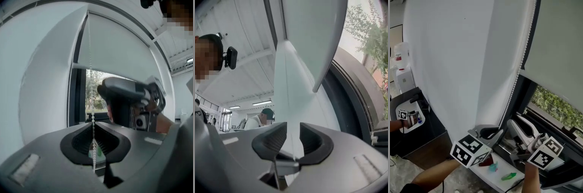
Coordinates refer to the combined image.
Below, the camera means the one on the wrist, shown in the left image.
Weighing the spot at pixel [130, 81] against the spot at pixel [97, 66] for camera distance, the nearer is the spot at pixel [130, 81].
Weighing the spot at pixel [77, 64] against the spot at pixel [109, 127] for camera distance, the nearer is the spot at pixel [109, 127].
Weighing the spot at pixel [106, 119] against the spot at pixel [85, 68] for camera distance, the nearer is the spot at pixel [85, 68].
